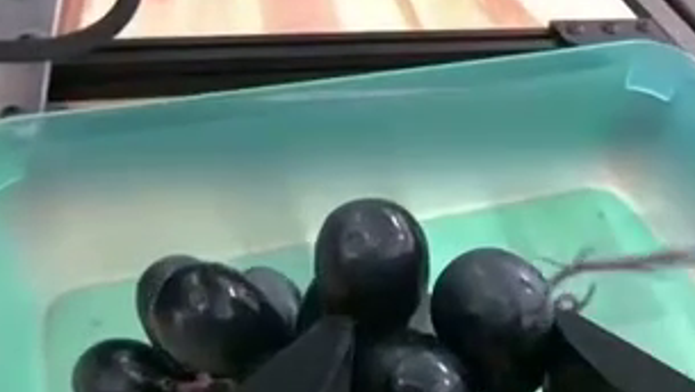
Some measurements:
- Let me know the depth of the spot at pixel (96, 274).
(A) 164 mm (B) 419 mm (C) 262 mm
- C
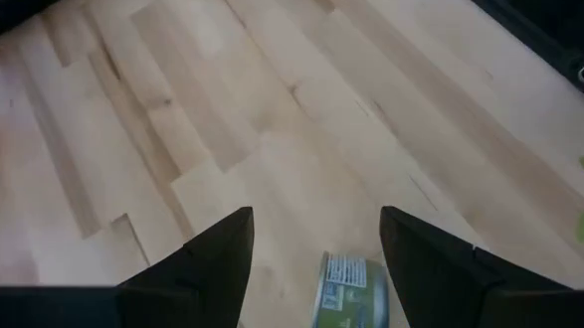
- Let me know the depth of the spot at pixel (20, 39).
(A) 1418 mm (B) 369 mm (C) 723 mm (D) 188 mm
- B
